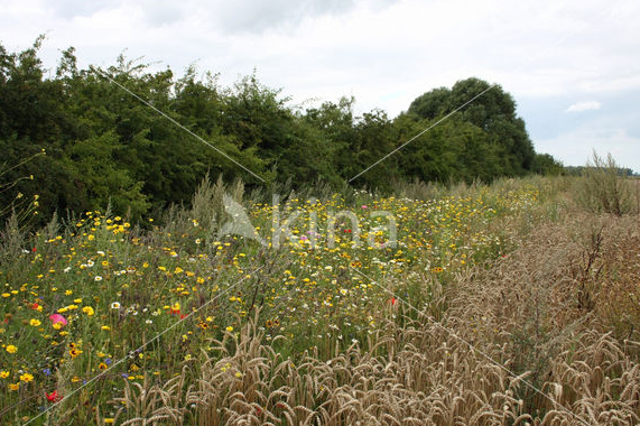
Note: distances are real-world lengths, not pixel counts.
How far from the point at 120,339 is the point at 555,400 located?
2.57m

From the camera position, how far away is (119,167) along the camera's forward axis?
25.7ft

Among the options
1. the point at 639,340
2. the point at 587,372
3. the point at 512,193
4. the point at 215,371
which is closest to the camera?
the point at 215,371

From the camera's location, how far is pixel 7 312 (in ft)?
11.9

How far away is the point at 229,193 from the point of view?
873 cm

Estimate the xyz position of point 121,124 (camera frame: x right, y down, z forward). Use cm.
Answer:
(-346, -153, 841)

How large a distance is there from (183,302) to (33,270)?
5.52ft

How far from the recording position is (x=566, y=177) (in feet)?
66.3

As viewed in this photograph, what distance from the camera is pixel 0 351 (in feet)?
9.09

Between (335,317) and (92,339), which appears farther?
(335,317)

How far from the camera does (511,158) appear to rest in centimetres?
3503

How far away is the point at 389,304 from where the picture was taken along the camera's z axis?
419cm

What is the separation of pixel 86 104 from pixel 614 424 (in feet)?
26.9

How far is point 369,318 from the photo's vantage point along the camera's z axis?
3.88 m

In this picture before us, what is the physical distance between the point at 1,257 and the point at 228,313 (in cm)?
256

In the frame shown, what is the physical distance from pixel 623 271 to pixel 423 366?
3.55 m

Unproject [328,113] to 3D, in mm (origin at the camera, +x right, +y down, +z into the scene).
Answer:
(269, -3028, 14931)

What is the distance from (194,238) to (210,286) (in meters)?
2.63

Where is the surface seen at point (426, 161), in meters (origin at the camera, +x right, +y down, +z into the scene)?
(4.07, -1.95, 18.77)

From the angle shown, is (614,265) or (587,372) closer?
(587,372)

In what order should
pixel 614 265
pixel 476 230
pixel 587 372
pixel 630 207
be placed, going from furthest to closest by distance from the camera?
1. pixel 630 207
2. pixel 476 230
3. pixel 614 265
4. pixel 587 372

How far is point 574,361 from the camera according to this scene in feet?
10.0

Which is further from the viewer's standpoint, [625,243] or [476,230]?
[476,230]
